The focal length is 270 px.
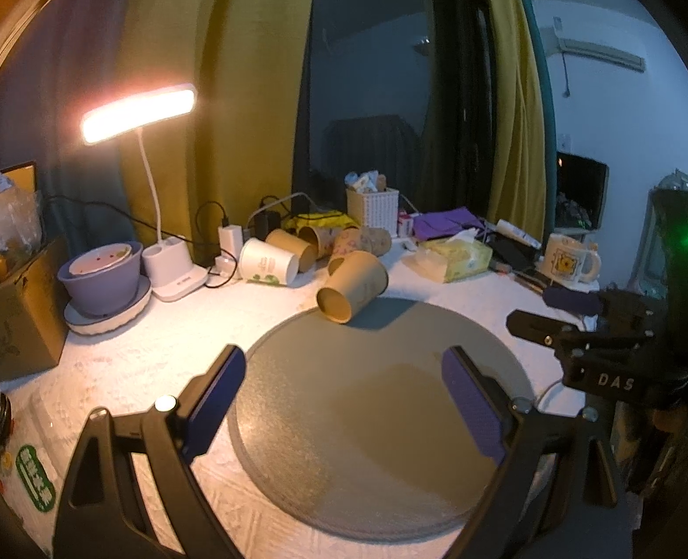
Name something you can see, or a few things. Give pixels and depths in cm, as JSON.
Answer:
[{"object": "round grey mat", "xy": [378, 389], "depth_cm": 23.9}, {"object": "brown paper cup", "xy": [352, 286], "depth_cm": 31.8}]

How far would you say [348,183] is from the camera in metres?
0.588

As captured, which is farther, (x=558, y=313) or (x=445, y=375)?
(x=558, y=313)

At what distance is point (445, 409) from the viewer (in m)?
0.212

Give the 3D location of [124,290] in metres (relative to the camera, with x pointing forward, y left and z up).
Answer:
(0.299, 0.321, -0.017)

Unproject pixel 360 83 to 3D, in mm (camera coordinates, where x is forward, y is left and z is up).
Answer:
(628, -49, 565)

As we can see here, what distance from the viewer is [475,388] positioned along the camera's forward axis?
0.081 metres

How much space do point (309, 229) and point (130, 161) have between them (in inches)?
13.96

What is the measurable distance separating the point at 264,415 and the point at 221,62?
530 mm

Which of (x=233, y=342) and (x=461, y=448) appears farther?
(x=233, y=342)

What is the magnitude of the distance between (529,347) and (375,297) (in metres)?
0.221

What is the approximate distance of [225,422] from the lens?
0.195 metres

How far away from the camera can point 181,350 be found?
10.75 inches

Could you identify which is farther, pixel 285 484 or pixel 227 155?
pixel 227 155

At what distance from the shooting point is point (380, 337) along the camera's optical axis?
0.310 meters

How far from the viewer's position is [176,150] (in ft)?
1.120

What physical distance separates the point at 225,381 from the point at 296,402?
0.152 meters

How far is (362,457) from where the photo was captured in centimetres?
17.4
